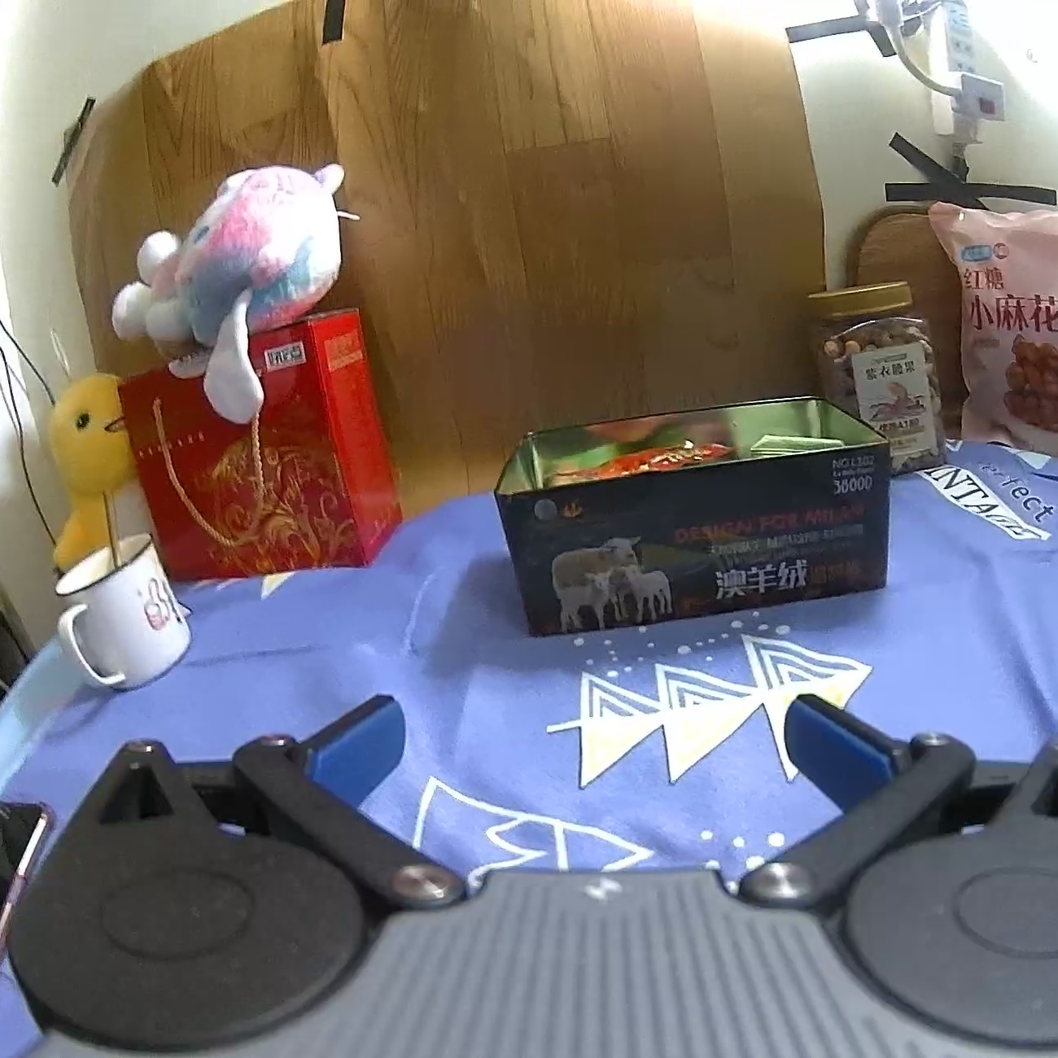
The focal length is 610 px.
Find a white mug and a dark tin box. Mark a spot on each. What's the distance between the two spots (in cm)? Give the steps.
White mug: pixel (123, 630), depth ≈ 31.1 cm
Dark tin box: pixel (783, 509), depth ≈ 29.4 cm
Gap in the image plane ≈ 41.8 cm
Depth gap = 31.1 − 29.4 = 1.7 cm
Straight-line distance = √(gap in the image plane² + depth gap²) = √(41.8² + 1.7²) = 41.8 cm
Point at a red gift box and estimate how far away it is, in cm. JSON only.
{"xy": [322, 504], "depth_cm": 43.0}
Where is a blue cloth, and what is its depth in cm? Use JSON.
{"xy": [1055, 596], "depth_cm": 26.5}
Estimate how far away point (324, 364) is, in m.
0.39
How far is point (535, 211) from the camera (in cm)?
44.6
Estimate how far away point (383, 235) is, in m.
0.45
